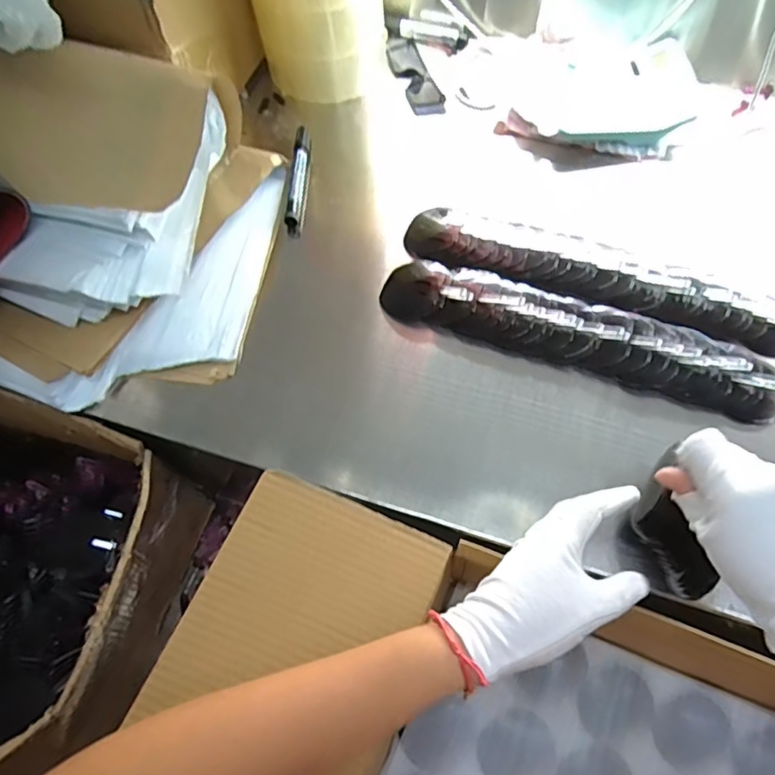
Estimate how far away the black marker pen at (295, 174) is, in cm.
56.1
